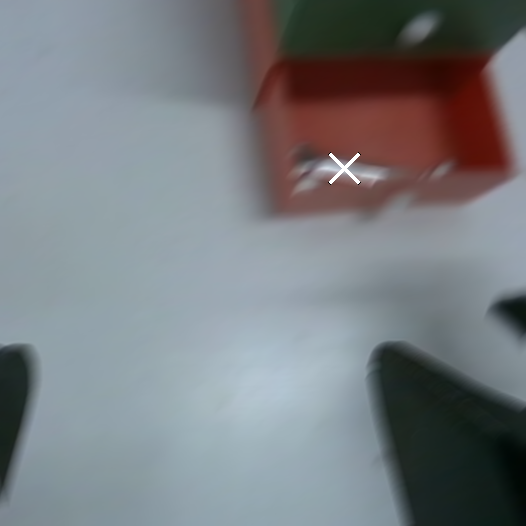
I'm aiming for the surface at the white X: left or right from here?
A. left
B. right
B.
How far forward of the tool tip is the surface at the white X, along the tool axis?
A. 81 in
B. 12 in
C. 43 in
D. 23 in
B.
